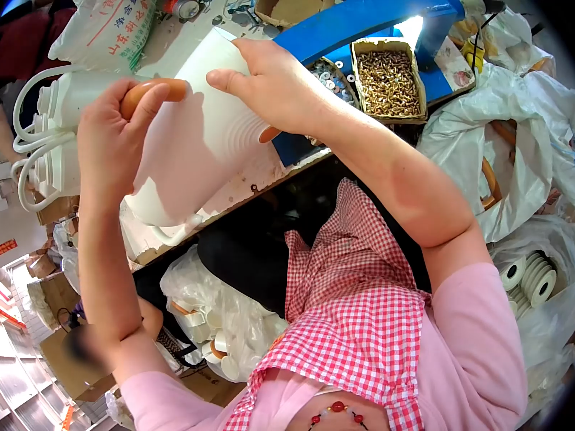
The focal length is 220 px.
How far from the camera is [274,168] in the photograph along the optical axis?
1.399 ft

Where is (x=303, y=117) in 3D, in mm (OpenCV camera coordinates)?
(13, -73, 155)

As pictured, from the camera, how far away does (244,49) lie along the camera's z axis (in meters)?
0.149

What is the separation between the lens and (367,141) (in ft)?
0.540

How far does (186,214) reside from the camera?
0.325 m

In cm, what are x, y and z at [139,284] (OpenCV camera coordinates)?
(-71.2, 33.1, 85.7)

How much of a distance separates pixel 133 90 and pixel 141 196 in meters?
0.172

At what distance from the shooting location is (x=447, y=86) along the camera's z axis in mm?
256

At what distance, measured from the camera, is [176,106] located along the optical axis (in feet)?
0.626

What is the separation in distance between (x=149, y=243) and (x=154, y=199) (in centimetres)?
52.2

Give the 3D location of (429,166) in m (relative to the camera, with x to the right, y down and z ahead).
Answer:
(0.140, -0.049, 0.180)

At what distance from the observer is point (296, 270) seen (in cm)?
50.6

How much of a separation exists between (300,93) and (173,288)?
27.54 inches

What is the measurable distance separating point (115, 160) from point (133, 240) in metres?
0.790

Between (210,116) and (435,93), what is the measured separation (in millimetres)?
355

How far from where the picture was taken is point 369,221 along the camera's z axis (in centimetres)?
44.5

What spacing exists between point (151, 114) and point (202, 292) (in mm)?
560

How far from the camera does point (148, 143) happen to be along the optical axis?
21.3cm
